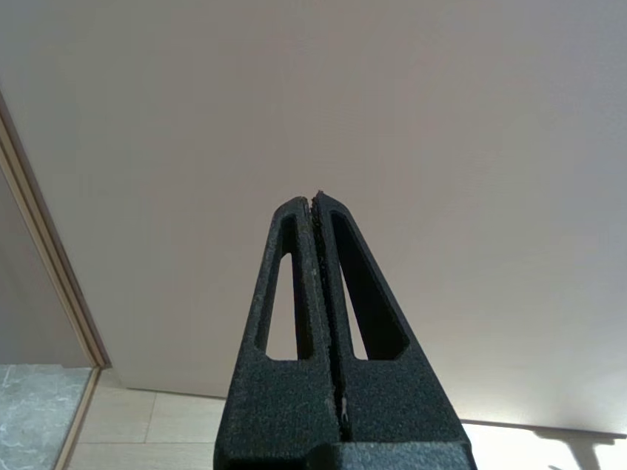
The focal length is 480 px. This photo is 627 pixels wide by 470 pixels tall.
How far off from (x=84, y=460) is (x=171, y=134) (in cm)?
62.1

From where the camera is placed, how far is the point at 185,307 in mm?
782

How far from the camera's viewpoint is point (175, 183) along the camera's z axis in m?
0.639

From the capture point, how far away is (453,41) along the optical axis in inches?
20.12

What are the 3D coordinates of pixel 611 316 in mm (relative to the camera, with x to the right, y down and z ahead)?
(417, 114, 718)

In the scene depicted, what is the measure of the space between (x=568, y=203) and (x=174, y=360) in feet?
2.209

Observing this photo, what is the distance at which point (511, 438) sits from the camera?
87.4 cm

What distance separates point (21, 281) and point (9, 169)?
24.7cm

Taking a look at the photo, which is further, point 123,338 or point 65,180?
point 123,338

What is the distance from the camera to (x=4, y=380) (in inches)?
36.76

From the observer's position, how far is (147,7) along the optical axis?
1.670 feet

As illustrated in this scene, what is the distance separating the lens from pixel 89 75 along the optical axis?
559 mm

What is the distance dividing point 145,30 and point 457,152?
0.385 m

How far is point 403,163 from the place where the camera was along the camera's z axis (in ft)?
1.961

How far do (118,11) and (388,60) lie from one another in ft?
0.989

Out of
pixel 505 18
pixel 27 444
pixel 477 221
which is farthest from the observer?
pixel 27 444

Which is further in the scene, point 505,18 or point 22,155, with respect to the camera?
point 22,155

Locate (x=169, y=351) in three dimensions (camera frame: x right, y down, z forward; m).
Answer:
(-0.261, 0.210, 0.853)

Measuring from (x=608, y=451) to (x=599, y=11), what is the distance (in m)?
0.733

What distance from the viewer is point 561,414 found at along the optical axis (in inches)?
33.91

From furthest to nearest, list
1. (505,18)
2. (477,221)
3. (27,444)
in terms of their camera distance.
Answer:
1. (27,444)
2. (477,221)
3. (505,18)

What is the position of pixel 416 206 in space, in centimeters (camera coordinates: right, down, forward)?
(13.0, -3.7, 63.3)
